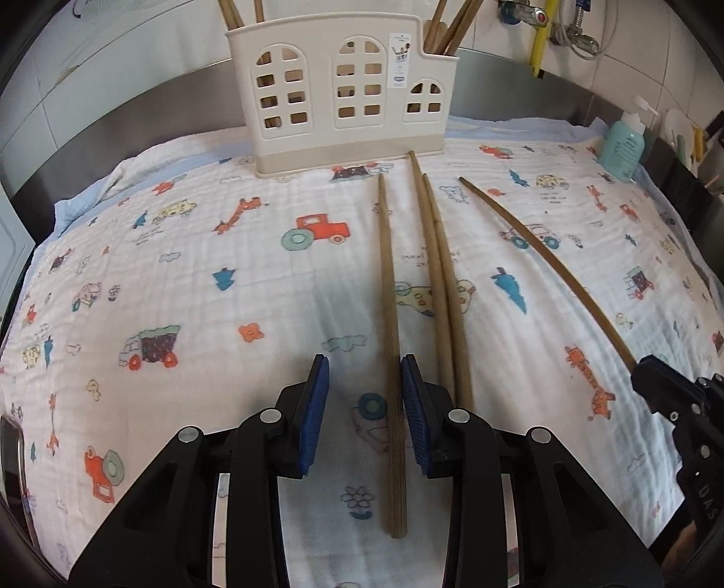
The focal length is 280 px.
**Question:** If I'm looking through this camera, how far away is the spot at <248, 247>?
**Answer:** ~174 mm

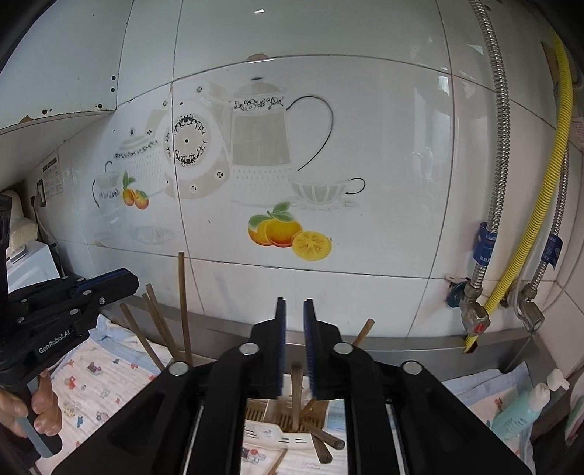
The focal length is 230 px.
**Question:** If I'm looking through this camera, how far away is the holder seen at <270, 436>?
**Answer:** ~188 mm

